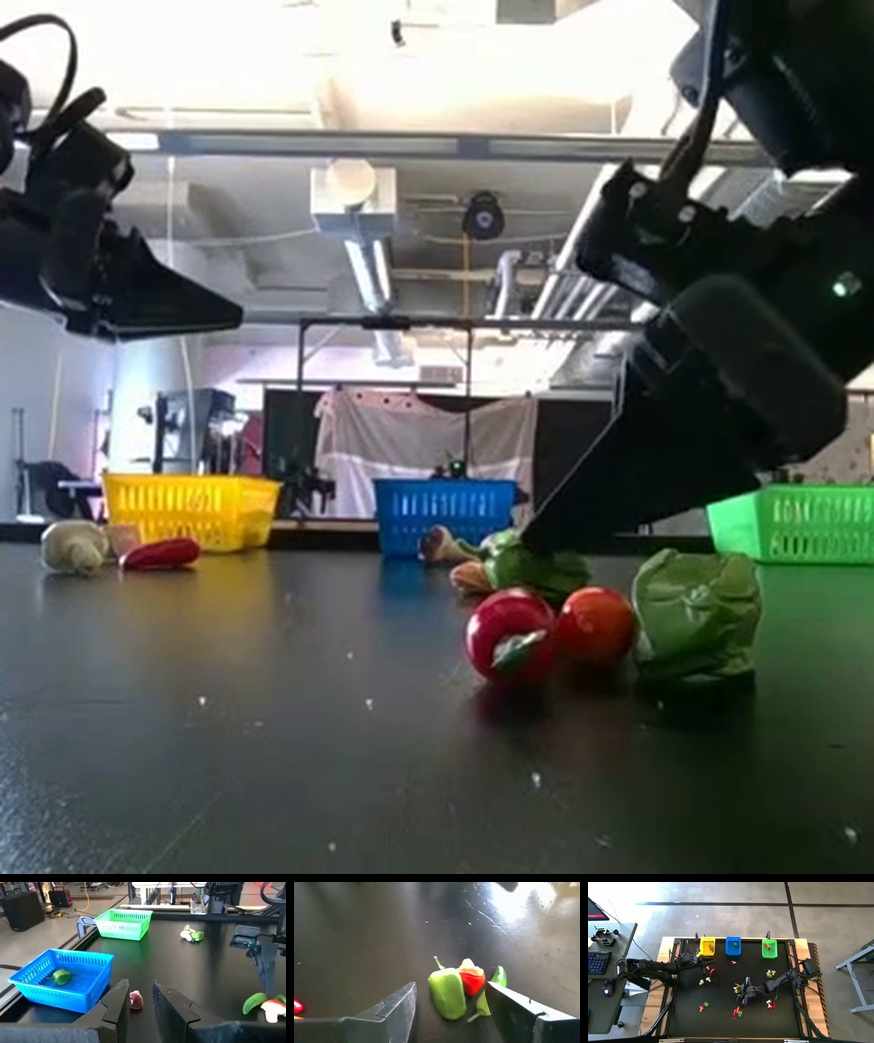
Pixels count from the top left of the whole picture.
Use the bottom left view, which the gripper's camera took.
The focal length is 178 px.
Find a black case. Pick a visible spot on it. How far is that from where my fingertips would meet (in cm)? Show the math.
Where the fingertips would meet: pixel (143, 988), depth ≈ 11.0 cm
Black case: pixel (24, 911), depth ≈ 315.8 cm
Forward = object depth − fingertip depth = 315.8 − 11.0 = 304.8 cm
Right of the fingertips ≈ -184.2 cm
Down from the fingertips ≈ -84.6 cm
Total distance = √(forward² + right² + down²) = √(304.8² + (-184.2)² + (-84.6)²) = 366.0 cm
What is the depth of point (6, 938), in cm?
294.9
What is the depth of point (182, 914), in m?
0.624
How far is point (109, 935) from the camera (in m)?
0.525
